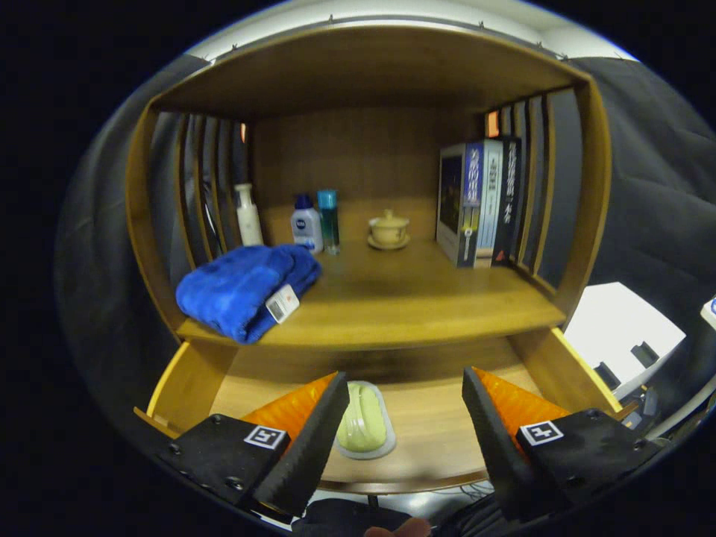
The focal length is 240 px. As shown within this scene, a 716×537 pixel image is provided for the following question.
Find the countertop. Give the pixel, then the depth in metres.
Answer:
[407, 298], 0.333 metres

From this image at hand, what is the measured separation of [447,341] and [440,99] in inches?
20.93

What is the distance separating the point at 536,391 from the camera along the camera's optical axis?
0.243m

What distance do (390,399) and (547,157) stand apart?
47.0cm

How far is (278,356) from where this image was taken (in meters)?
0.388

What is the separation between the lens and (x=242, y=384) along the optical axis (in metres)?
0.329

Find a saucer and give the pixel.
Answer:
(389,247)

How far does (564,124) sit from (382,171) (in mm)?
1132

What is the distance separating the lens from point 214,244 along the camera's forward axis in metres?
0.400

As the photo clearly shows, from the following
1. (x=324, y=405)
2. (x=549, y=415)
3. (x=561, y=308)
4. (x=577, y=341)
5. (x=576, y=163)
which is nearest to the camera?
(x=549, y=415)

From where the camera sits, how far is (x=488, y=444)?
0.062 meters

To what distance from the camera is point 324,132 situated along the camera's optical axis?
48.0 cm

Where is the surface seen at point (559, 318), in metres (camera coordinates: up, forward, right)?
(-0.076, 0.235, 0.261)

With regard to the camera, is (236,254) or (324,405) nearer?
(324,405)

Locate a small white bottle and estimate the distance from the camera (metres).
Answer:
[306, 224], 0.500 metres

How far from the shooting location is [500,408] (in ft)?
0.253

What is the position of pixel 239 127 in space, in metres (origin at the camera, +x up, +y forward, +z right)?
(0.373, 0.424, -0.302)

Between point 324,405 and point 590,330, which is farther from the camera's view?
point 590,330

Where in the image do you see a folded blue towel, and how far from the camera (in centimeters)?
(247, 287), 26.8 centimeters

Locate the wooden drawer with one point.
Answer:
(180, 384)

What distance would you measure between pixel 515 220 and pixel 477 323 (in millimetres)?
245

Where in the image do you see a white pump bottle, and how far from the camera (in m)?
(248, 216), 0.479 m

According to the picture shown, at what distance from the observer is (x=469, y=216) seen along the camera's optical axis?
0.369m
